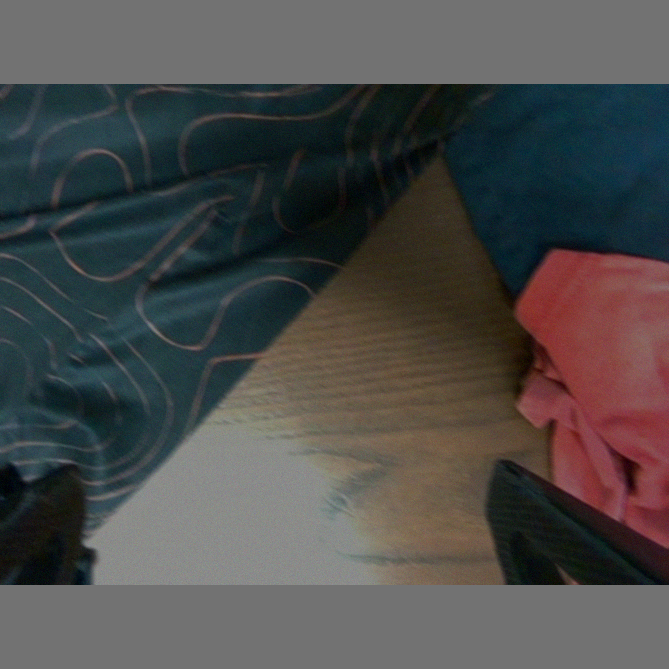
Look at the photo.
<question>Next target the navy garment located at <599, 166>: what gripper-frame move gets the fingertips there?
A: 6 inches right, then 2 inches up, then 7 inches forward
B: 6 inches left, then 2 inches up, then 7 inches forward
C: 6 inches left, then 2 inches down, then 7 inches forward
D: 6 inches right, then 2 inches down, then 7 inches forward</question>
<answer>A</answer>
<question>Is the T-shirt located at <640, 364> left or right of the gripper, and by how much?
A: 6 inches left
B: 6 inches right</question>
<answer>B</answer>
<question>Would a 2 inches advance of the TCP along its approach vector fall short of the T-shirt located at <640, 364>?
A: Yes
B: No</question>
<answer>A</answer>
